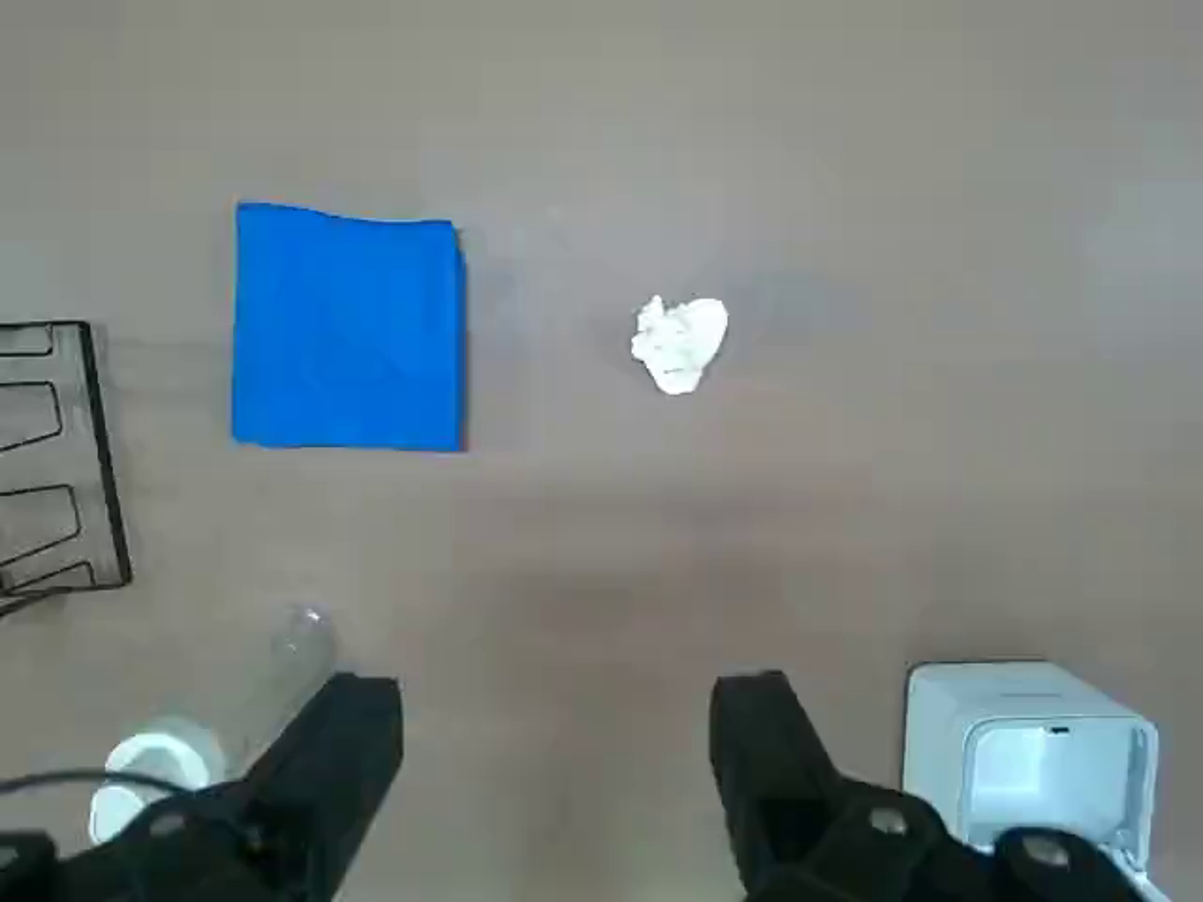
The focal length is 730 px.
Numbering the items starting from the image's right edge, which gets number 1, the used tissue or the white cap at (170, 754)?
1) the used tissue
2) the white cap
1) the used tissue
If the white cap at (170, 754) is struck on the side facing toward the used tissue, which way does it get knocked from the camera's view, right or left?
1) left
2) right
1) left
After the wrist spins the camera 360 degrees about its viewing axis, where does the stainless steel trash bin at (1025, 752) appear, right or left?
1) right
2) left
1) right
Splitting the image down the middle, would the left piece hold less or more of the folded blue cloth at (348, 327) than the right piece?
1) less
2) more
2) more
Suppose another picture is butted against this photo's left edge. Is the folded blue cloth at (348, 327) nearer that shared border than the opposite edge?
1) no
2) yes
2) yes
